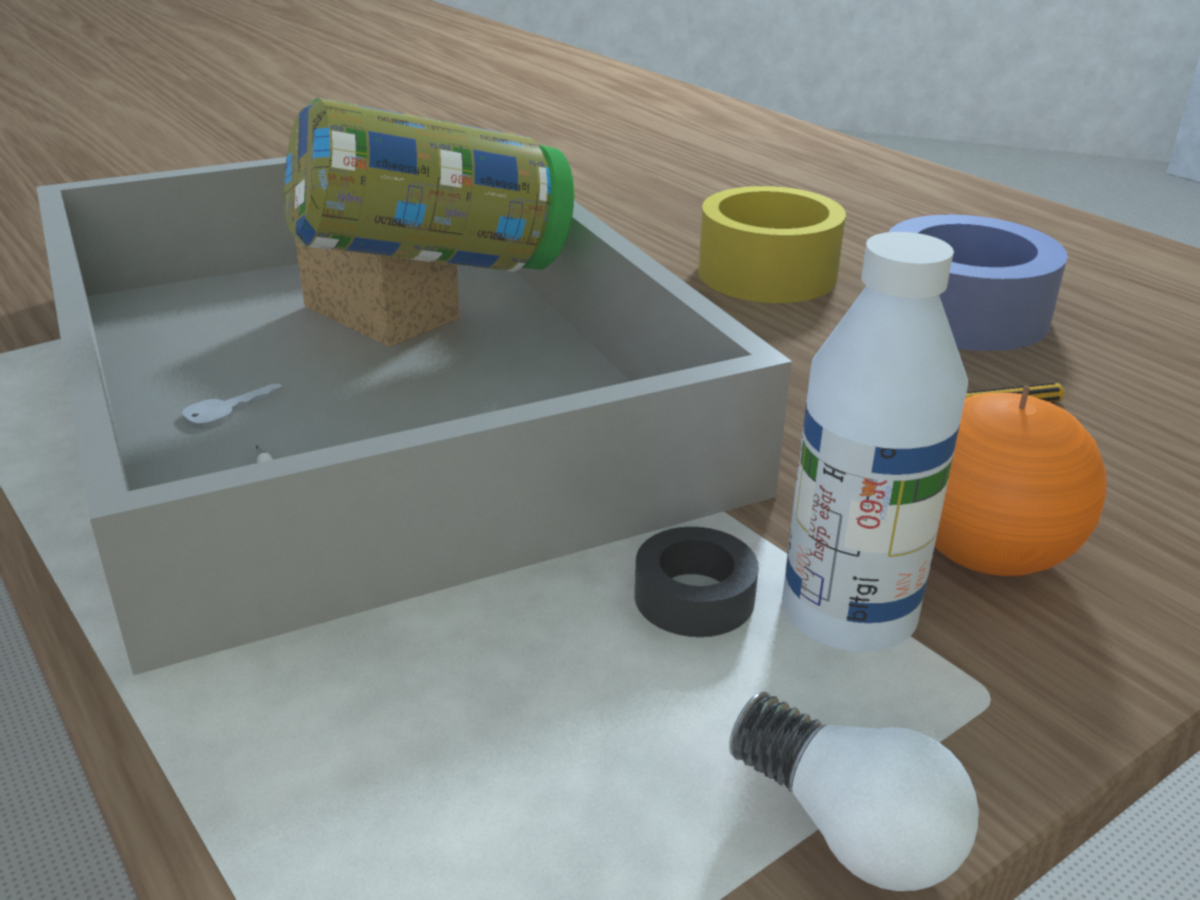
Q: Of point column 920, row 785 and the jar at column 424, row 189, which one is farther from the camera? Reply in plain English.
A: The jar at column 424, row 189 sits farther back.
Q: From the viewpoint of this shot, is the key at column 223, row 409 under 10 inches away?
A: No
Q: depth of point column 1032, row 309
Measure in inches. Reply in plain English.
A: Estimated at 26.9 inches.
